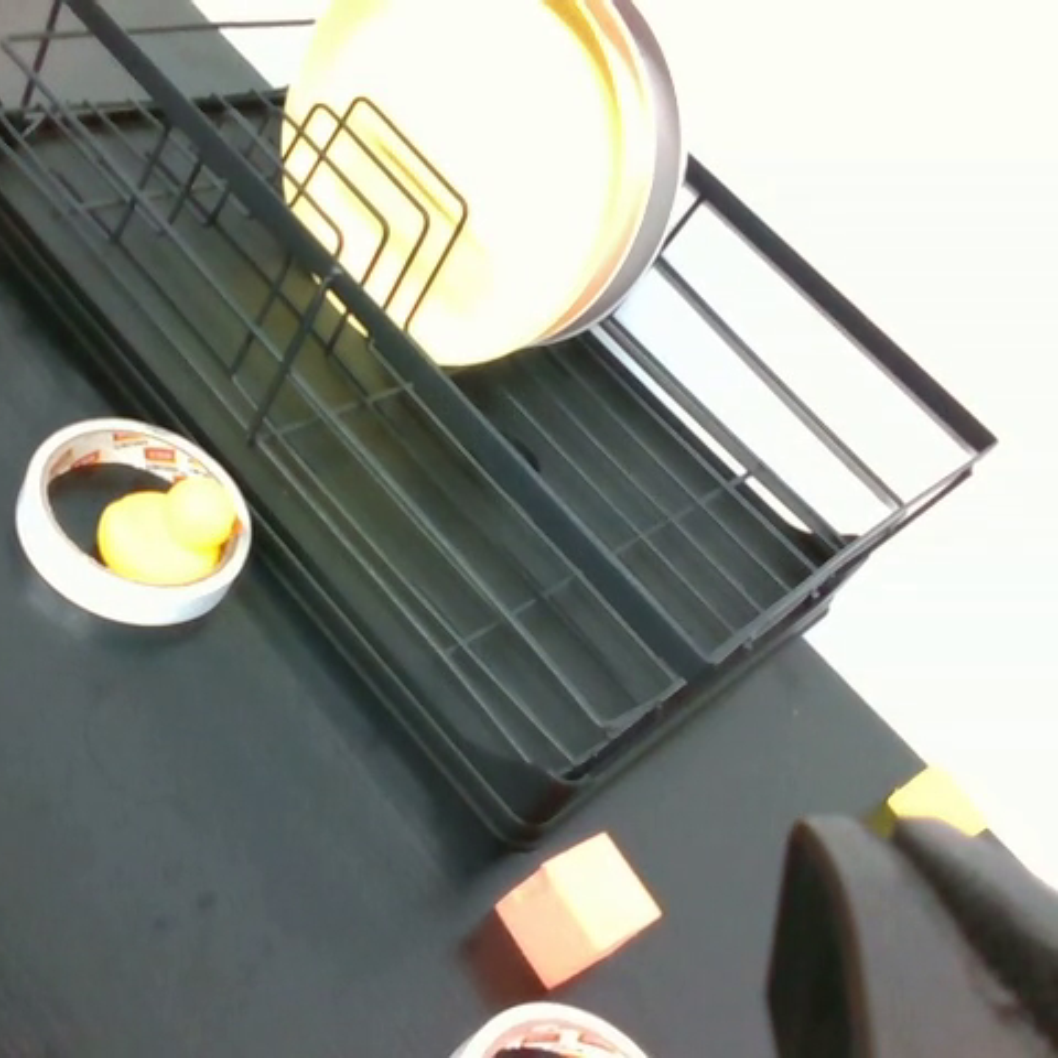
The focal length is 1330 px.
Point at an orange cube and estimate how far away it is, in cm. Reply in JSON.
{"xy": [585, 902], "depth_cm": 49.4}
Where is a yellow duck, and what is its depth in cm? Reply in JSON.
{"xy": [159, 538], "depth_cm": 52.3}
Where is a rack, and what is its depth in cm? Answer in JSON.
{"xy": [472, 530], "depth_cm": 63.2}
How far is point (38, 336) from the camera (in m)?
0.598
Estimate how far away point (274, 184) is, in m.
0.730
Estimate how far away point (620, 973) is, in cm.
53.0
